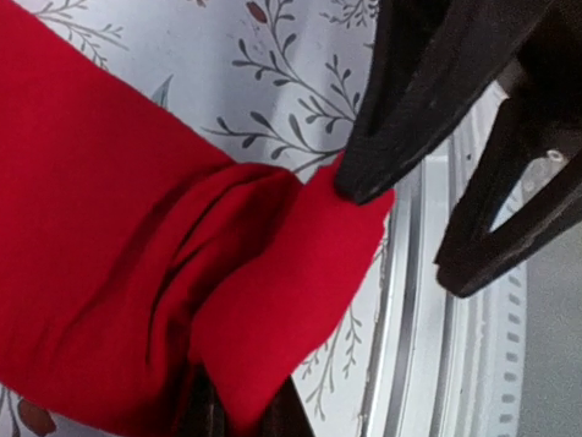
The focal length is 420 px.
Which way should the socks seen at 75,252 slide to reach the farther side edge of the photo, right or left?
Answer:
right
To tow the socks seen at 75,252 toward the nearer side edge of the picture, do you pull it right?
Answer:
no
